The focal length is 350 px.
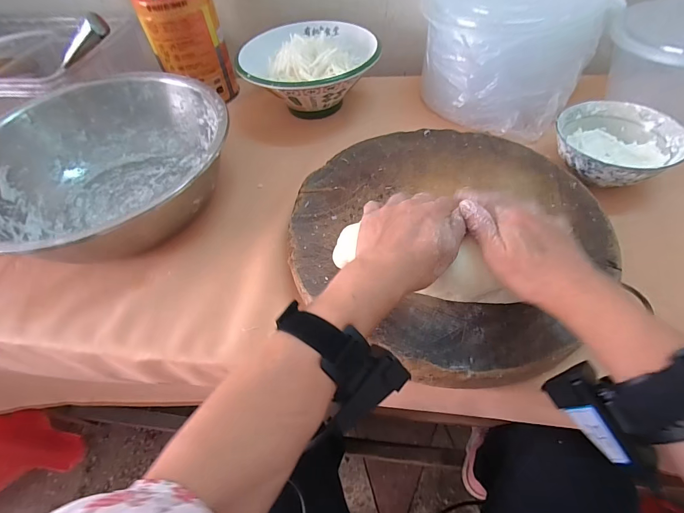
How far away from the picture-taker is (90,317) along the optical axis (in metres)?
0.409

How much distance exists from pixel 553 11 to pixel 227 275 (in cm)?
55.1

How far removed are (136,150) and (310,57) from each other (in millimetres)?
329

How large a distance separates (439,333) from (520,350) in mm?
71

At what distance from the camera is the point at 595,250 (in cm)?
37.1

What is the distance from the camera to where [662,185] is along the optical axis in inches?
19.95

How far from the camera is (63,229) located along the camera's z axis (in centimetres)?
49.9

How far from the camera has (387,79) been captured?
0.654 meters

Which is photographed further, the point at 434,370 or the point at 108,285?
the point at 108,285

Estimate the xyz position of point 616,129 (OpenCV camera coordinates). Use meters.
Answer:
(0.391, -0.181, 0.496)

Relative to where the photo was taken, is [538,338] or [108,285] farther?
[108,285]

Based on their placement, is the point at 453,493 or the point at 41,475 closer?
the point at 453,493

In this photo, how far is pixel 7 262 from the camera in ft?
1.542

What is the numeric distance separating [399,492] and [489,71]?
93.6 cm

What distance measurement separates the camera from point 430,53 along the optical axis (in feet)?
1.846

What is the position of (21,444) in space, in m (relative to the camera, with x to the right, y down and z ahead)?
(-0.811, 0.476, 0.881)

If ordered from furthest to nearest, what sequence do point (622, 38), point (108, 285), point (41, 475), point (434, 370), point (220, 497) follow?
1. point (41, 475)
2. point (622, 38)
3. point (108, 285)
4. point (434, 370)
5. point (220, 497)

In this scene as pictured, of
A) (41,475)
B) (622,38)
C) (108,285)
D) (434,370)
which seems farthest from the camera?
(41,475)

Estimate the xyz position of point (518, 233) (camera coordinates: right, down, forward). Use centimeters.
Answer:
(13.7, -1.8, 27.0)

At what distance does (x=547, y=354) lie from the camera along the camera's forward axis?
1.013ft

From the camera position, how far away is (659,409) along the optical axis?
7.73 inches

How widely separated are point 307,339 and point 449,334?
0.154 m

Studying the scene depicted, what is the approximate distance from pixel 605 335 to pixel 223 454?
0.245 meters
